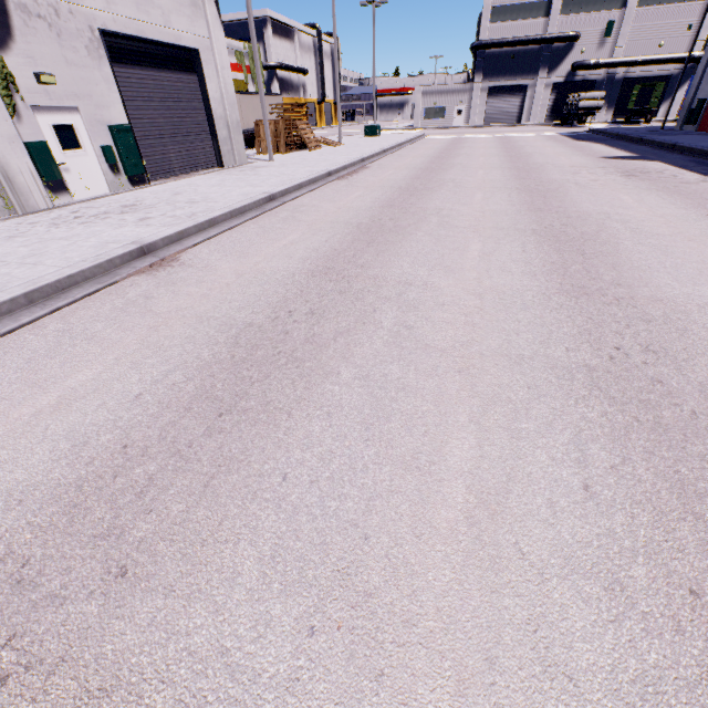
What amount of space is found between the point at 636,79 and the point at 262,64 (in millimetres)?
53105

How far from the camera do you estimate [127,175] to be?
12.8 metres

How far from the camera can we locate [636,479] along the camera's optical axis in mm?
2402

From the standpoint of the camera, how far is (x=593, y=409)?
296cm

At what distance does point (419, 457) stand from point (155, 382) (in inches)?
105

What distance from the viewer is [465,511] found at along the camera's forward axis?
2.26m

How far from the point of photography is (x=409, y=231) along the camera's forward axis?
25.0ft

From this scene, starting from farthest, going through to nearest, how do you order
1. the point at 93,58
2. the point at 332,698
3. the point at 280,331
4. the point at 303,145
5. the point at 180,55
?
the point at 303,145 > the point at 180,55 > the point at 93,58 > the point at 280,331 > the point at 332,698

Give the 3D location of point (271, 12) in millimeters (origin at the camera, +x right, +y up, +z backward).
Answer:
(-12768, 52873, -54844)

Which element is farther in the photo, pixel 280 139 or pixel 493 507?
pixel 280 139

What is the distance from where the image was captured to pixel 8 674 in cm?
167

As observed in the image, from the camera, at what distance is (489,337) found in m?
3.96

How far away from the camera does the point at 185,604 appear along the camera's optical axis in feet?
6.17

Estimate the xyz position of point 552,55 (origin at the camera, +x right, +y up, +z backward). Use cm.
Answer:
(2522, 3787, -4497)

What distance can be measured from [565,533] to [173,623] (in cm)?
223

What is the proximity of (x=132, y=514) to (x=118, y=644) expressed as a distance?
0.75 metres

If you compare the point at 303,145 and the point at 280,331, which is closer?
the point at 280,331

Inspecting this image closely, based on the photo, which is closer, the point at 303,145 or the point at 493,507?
the point at 493,507

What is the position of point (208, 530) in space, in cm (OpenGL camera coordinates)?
(-91, -111, -222)

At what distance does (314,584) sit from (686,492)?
7.99 feet

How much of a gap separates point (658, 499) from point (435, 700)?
1.86 meters

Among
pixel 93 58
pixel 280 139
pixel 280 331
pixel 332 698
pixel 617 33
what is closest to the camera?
pixel 332 698

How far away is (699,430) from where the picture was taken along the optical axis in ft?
8.96
